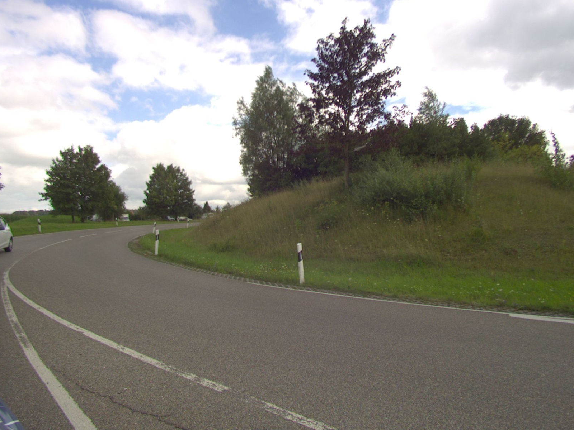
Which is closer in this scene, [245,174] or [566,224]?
[566,224]

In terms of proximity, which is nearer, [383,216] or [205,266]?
[205,266]

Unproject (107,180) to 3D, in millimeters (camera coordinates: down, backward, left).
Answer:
(-4926, -50441, 26067)

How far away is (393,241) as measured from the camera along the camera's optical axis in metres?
12.9

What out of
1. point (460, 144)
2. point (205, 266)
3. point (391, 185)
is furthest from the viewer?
point (460, 144)

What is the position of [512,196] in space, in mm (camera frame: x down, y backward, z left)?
(-692, -14451, -8743)

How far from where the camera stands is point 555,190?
47.9 feet

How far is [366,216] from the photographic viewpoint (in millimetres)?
14855

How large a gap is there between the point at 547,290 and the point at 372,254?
16.3 ft

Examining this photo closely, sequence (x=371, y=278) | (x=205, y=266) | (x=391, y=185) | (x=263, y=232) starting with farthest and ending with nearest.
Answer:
(x=263, y=232) > (x=391, y=185) > (x=205, y=266) > (x=371, y=278)

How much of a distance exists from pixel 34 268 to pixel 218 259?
620 centimetres

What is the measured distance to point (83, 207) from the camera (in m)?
46.8

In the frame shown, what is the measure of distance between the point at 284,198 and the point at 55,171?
40991 millimetres

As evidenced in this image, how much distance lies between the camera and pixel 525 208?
1353cm

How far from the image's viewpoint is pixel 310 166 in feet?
89.5

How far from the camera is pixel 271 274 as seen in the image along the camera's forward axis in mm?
11004

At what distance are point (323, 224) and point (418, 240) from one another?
4.11 m

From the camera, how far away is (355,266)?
1213cm

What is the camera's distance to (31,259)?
1239 centimetres

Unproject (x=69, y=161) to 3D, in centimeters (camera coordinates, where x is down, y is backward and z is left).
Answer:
(-730, -4833, 3046)

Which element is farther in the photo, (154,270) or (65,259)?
(65,259)

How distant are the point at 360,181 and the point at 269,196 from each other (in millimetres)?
10292

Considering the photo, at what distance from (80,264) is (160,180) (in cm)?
5693
